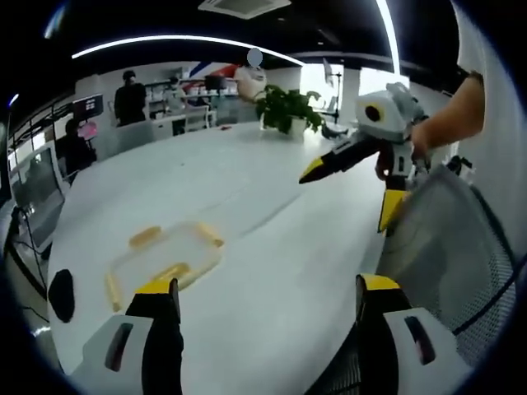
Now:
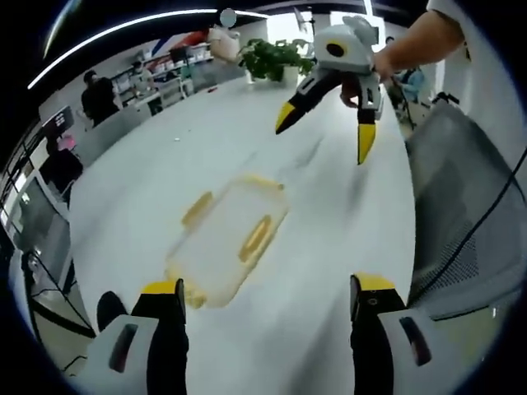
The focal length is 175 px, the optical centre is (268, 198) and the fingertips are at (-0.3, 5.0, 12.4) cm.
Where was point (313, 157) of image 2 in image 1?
[272, 218]
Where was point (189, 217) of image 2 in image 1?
[138, 241]
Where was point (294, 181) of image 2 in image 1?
[239, 238]
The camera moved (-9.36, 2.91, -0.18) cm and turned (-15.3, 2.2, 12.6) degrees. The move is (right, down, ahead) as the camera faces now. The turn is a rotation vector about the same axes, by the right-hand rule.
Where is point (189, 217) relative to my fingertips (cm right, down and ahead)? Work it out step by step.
In image 1: (138, 241)
Lens distortion: too large to triangulate
Depth by eye ≈ 21.2 cm
Right of the camera ≈ -10.2 cm
Down from the camera ≈ 2.5 cm
From the fingertips = (right, down, depth) - fingertips = (-10.2, 2.5, 21.2) - (-0.3, 5.0, 12.4) = (-9.9, -2.5, 8.8) cm
Is that point where the fingertips would close? no
